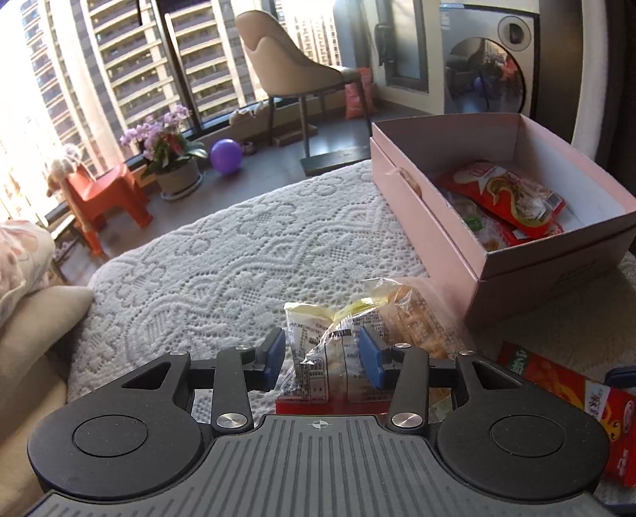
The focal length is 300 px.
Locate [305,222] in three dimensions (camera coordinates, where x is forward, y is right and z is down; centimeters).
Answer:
(27.6, -1.3, -3.8)

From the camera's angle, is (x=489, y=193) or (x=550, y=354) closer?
(x=550, y=354)

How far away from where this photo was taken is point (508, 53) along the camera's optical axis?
93.7cm

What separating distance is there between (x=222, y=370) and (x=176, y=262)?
0.716 ft

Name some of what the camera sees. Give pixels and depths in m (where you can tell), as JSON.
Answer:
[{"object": "pink box", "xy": [449, 235], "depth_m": 0.163}, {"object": "chair", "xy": [286, 76], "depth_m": 1.270}, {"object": "lace tablecloth", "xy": [223, 259]}]

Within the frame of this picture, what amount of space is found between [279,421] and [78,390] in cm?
23.3

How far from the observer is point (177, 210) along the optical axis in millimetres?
1475

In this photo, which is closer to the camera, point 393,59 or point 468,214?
point 468,214

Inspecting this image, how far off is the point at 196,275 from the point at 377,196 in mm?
190

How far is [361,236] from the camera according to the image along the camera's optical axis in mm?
250

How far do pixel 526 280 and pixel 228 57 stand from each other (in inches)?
86.70

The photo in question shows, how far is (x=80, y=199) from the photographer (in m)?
1.160

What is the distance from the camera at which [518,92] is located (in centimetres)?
103.1

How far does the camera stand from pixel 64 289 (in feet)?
0.703

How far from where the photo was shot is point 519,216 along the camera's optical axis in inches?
8.43

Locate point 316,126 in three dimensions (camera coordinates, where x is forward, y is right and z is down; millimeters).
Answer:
(1939, -17, -953)

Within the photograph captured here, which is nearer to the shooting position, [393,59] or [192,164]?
[192,164]

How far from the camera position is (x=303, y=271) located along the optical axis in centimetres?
23.3
